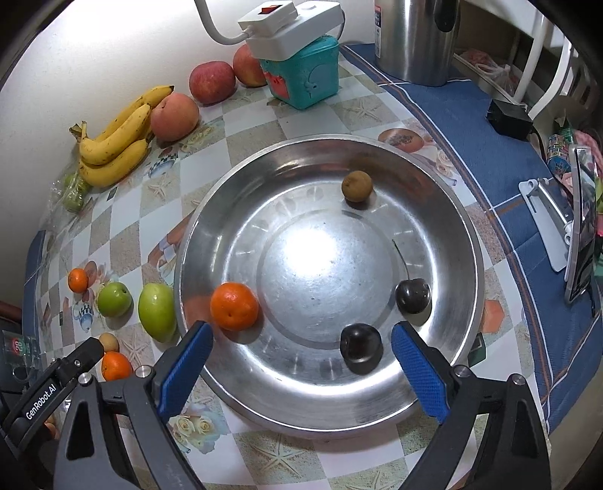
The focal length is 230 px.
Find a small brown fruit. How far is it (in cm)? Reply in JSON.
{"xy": [357, 185], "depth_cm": 17.9}
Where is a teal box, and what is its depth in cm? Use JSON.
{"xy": [305, 81], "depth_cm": 20.3}
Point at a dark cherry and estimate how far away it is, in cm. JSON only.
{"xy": [361, 345], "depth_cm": 14.2}
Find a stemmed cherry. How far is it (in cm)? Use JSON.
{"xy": [412, 297], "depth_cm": 14.7}
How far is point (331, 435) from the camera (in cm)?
11.7
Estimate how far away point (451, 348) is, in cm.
12.6
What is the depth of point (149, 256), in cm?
21.8
